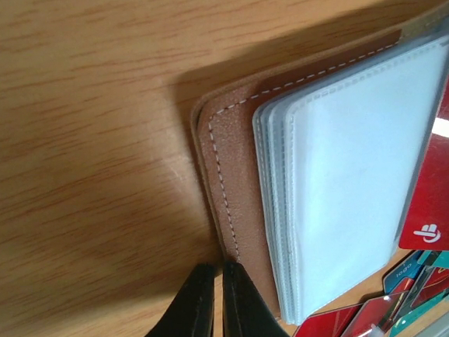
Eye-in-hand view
Toward which side of the frame must the card holder at (223, 113) be moved to get to the red credit card at (435, 226)? Say left or right.
Answer:
right
Does the card holder at (223, 113) lie closer to the camera than the blue VIP card at (409, 267), or farther from it?
Answer:
closer
Picture the camera frozen in place: which way must the blue VIP card at (409, 267) move to reach the horizontal centre of the image?
Answer:
left
Quick question: up or down in the image to get the gripper away from the card holder at (223, 113)?
Answer:
down
Down or up in the picture: which way must the card holder at (223, 113) go to end up at the blue VIP card at (409, 267)?
Answer:
down
Destination is the blue VIP card at (409, 267). Moving the red credit card at (435, 226) there: closer to the camera or farther from the camera?
Answer:
farther
In the displayed image, does the card holder at (223, 113) lie down or up relative to the red credit card at (435, 226)?
Answer:
up
